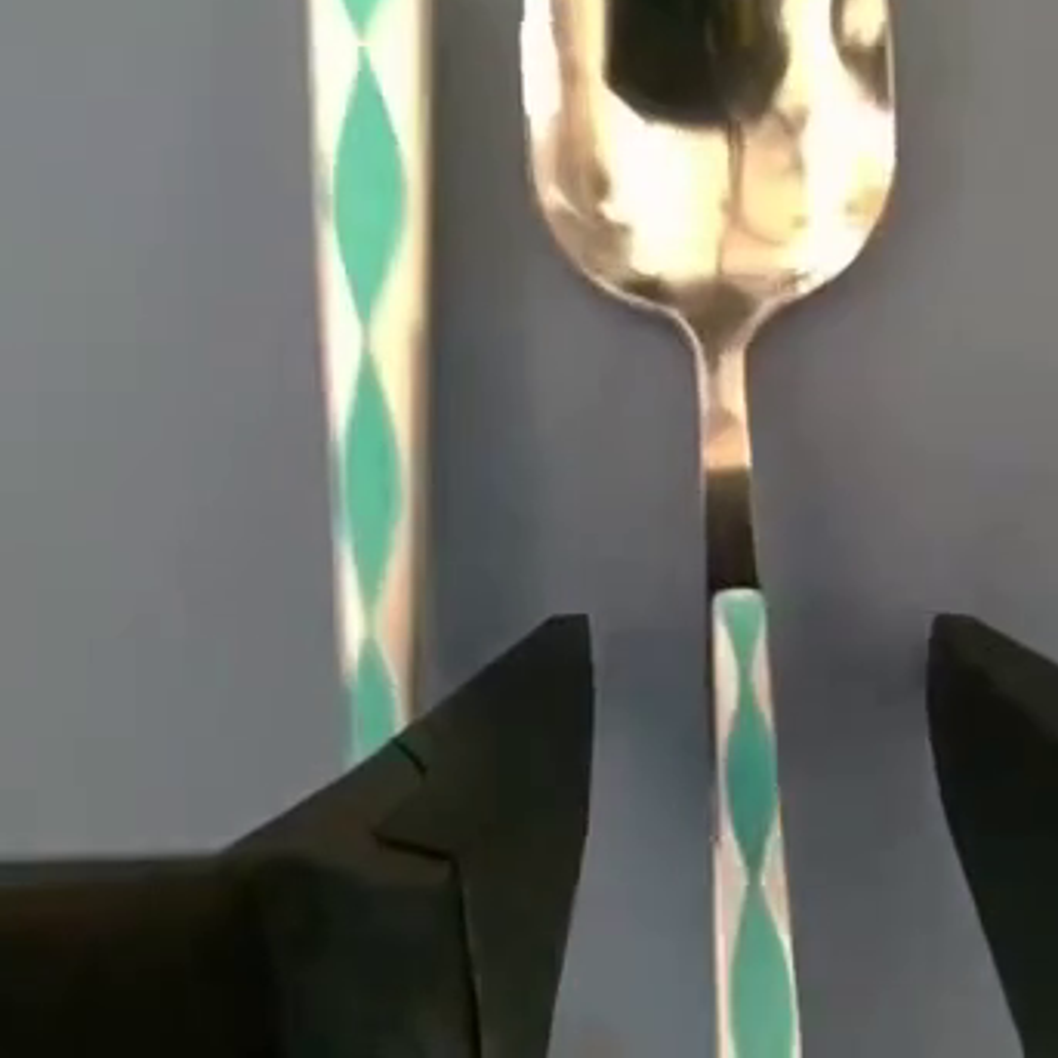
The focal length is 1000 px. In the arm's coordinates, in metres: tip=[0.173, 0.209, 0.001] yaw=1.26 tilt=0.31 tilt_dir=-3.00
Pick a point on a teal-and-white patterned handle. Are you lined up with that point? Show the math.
Teal-and-white patterned handle: at (744, 754)
Spot straight below the gripper: (770, 664)
Offset right in the image ≈ -0.002 m
Offset up in the image ≈ -0.010 m
Image right, in the arm's axes = (cos(yaw), sin(yaw)) = (cos(1.26), sin(1.26)) = (0.306, 0.952)
Image up, in the arm's axes = (-sin(yaw), cos(yaw)) = (-0.952, 0.306)
Move = offset right × image right + offset up × image up = -0.002 × (0.306, 0.952) + (-0.010) × (-0.952, 0.306) = (0.009, -0.005) m
Target = tip + move = (0.173, 0.209) + (0.009, -0.005) = (0.182, 0.204) m
Distance to move = √(0.009² + (-0.005)²) = 0.010 m
Lined up (within 0.02 m)? 0.010 < 0.02, so yes
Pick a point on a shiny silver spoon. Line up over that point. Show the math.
Shiny silver spoon: at (710, 103)
Spot straight below the gripper: (770, 664)
Offset right in the image ≈ -0.006 m
Offset up in the image ≈ 0.060 m
Image right, in the arm's axes = (cos(yaw), sin(yaw)) = (cos(1.26), sin(1.26)) = (0.306, 0.952)
Image up, in the arm's axes = (-sin(yaw), cos(yaw)) = (-0.952, 0.306)
Move = offset right × image right + offset up × image up = -0.006 × (0.306, 0.952) + 0.060 × (-0.952, 0.306) = (-0.059, 0.013) m
Target = tip + move = (0.173, 0.209) + (-0.059, 0.013) = (0.114, 0.222) m
Distance to move = √((-0.059)² + 0.013²) = 0.060 m
Lined up already (within 0.02 m)? 0.060 ≥ 0.02, so no
